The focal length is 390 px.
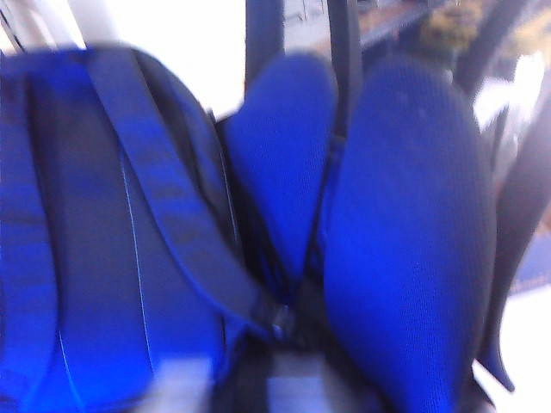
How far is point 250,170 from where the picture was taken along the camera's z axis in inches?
19.65

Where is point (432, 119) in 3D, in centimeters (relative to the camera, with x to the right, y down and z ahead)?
(11.1, -6.3, 28.6)

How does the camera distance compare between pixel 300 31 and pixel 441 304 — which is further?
pixel 300 31

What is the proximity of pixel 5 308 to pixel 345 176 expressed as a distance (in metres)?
0.410

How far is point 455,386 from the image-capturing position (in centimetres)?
31.8

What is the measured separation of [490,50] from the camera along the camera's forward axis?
0.365 m

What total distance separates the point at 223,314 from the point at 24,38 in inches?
19.61

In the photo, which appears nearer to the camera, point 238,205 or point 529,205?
point 529,205

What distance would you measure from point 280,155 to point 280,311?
22.6 cm

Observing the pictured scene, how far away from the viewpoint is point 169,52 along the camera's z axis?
0.613 meters

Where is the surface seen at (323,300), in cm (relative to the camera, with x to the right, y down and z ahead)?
(5.8, 12.9, 52.9)

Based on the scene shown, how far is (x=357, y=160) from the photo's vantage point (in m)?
0.356

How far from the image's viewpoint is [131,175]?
18.60 inches

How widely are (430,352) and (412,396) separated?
71 millimetres

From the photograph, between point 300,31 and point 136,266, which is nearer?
point 136,266

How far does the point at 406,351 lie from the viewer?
36.3 centimetres

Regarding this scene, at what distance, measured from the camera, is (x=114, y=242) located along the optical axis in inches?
18.63

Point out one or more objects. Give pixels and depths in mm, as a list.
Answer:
- backpack (95,241): 471 mm
